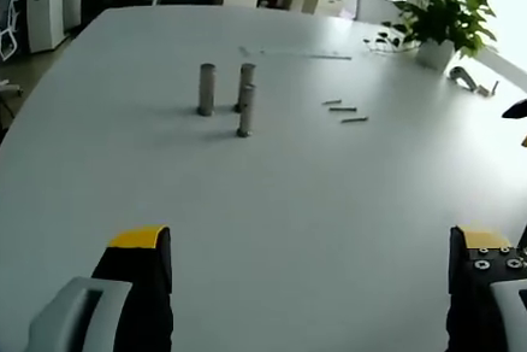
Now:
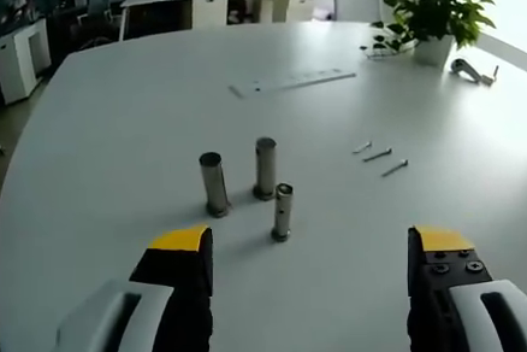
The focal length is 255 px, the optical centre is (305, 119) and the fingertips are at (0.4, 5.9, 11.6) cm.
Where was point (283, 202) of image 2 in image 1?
[247, 95]
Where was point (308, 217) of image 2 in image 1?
[270, 130]
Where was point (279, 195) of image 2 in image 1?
[245, 90]
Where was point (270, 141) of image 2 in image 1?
[251, 66]
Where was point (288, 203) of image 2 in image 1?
[250, 98]
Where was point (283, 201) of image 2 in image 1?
[247, 95]
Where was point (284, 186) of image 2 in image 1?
[251, 87]
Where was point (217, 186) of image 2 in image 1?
[207, 88]
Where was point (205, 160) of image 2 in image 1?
[204, 67]
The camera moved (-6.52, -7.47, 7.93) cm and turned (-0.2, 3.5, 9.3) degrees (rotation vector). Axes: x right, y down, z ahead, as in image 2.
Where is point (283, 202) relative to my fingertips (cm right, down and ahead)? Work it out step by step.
Match in image 1: (247, 95)
Lens distortion: small
With the camera's turn undone = (247, 95) rotated by (0.2, -3.5, -9.3) degrees = (227, 105)
Parallax in y = 105 - 202 = -97 px
Pixels from centre = 105 - 119 = -14 px
Depth = (focal length · move down - pixels from centre · move ahead) / parallax = (255 · (-7.47) - (-14) · 7.93) / (-97) = (-1904.85 - (-111.02)) / (-97) = -1793.83 / (-97) = 18.5 cm
Right of the camera ≈ -1.7 cm
Down from the camera ≈ 6.3 cm
From the fingertips = (right, down, depth) - fingertips = (-1.7, 6.3, 18.5) - (0.4, 5.9, 11.6) = (-2.1, 0.4, 6.9) cm
Between the fingers? no
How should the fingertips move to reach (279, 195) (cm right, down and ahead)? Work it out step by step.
Match in image 1: (245, 90)
Lens distortion: small
With the camera's turn undone = (245, 90) rotated by (0.2, -3.5, -9.3) degrees = (224, 100)
Parallax in y = 100 - 195 = -95 px
Pixels from centre = 100 - 119 = -19 px
Depth = (focal length · move down - pixels from centre · move ahead) / parallax = (255 · (-7.47) - (-19) · 7.93) / (-95) = (-1904.85 - (-150.67)) / (-95) = -1754.18 / (-95) = 18.5 cm
Right of the camera ≈ -1.9 cm
Down from the camera ≈ 5.7 cm
From the fingertips = (right, down, depth) - fingertips = (-1.9, 5.7, 18.5) - (0.4, 5.9, 11.6) = (-2.3, -0.2, 6.9) cm
Between the fingers? no
